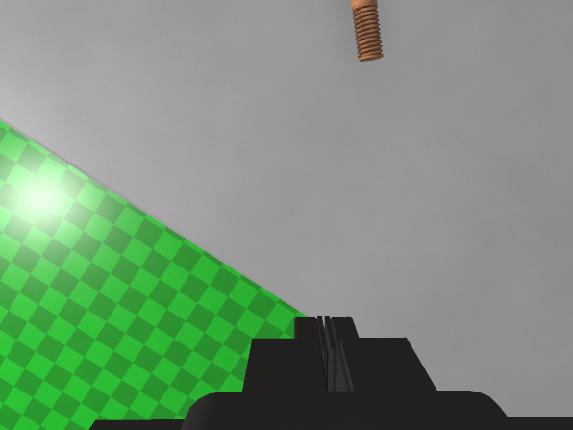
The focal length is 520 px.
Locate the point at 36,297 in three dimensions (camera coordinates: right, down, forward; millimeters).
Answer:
(-460, 152, 968)

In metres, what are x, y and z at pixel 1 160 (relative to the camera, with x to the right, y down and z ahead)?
(-0.508, -0.098, 0.937)

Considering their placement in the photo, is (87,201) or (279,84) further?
(87,201)

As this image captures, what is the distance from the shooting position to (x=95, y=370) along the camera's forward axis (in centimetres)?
98.4

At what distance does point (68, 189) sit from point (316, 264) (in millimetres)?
795

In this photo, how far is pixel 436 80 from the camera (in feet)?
0.815

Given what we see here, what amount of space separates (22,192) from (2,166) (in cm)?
5.7

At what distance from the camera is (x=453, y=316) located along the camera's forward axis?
0.864 feet

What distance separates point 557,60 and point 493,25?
1.37 inches

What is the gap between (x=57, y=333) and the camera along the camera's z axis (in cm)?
97.6

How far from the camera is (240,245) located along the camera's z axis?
26.1 centimetres

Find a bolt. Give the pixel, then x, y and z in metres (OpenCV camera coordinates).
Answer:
[365, 17], at (0.036, -0.088, 0.232)

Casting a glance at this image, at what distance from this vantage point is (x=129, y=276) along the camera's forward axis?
96.0cm

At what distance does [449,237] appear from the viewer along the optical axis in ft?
0.847

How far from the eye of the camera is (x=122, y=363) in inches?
38.64

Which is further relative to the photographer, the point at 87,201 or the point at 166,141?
the point at 87,201

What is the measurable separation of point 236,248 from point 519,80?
15.9 cm
